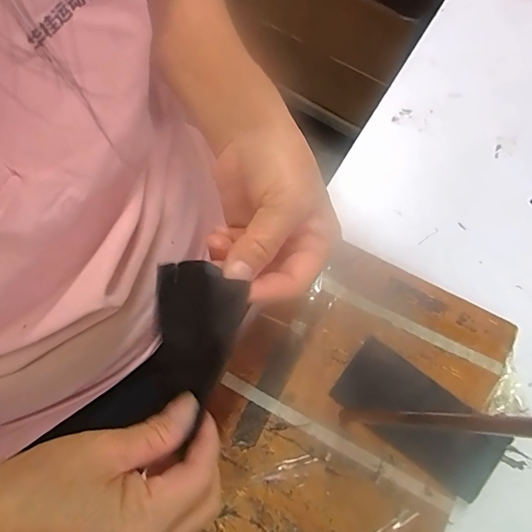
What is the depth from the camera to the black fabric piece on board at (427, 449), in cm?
31.1
